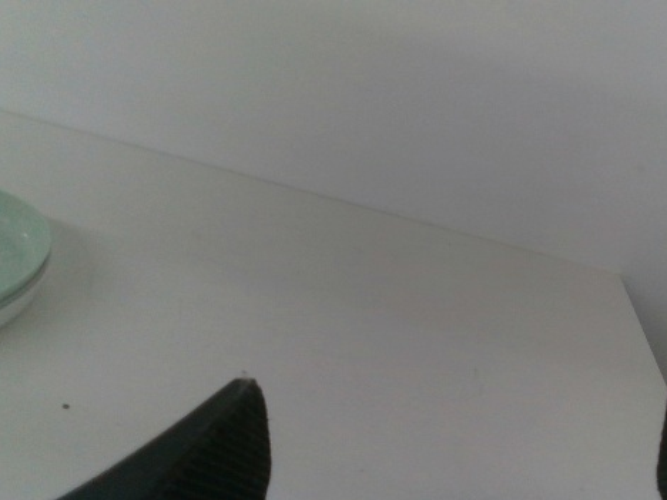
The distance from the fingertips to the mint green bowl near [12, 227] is 428 mm.
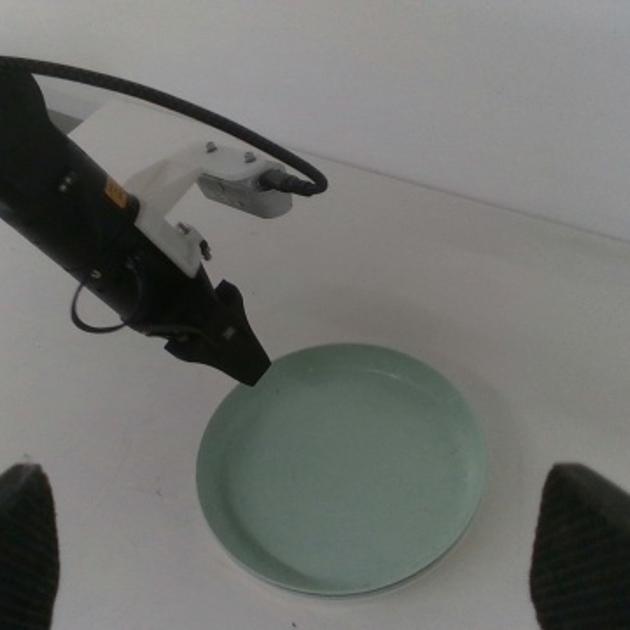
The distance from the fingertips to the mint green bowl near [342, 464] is 411 mm.
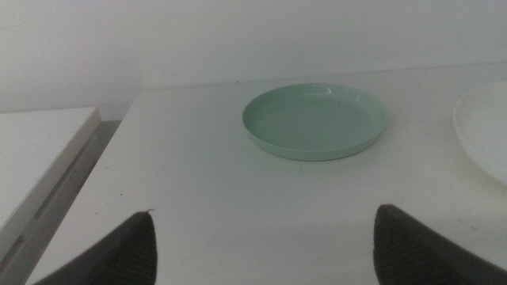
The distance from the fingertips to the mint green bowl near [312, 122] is 372 mm.
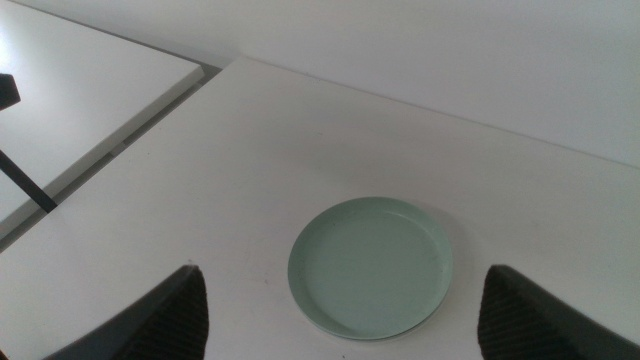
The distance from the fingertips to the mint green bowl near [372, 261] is 414 mm.
